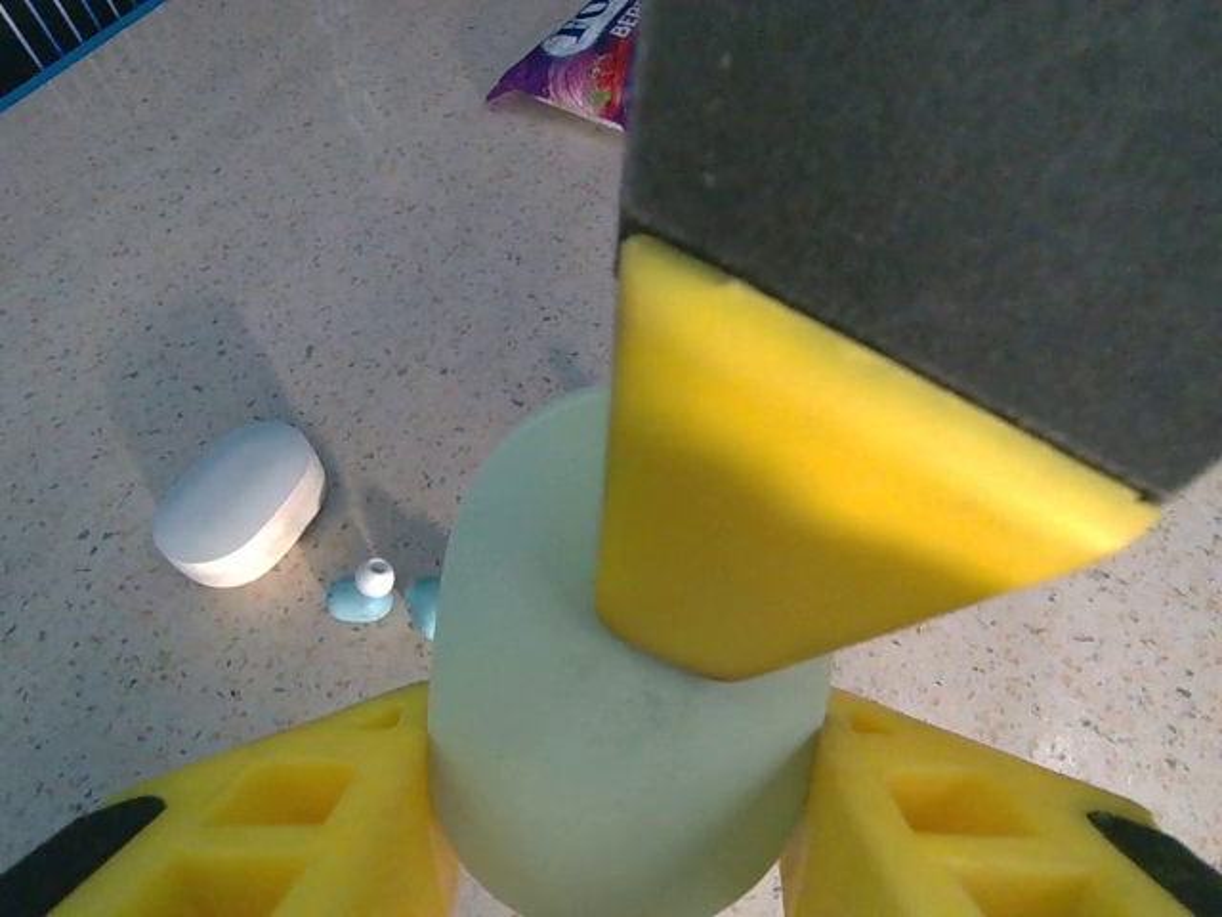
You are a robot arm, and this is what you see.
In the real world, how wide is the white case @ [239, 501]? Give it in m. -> 0.058 meters
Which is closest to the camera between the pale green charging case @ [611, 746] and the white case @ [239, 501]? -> the pale green charging case
